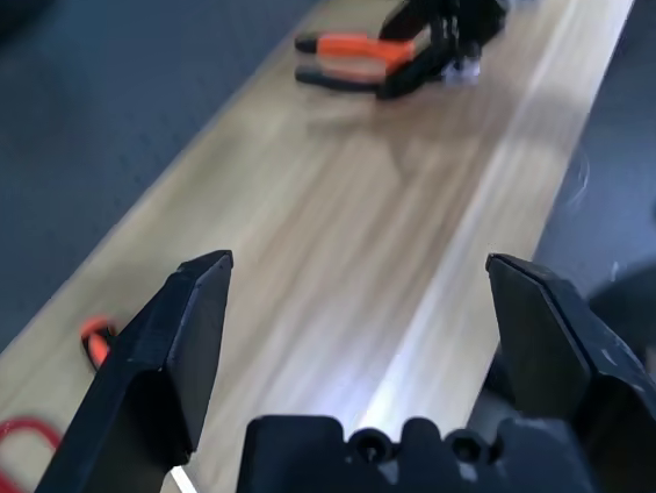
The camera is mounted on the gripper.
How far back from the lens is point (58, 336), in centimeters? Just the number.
31.6
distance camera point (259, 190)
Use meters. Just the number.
0.367
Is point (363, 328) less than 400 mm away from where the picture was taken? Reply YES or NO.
YES.
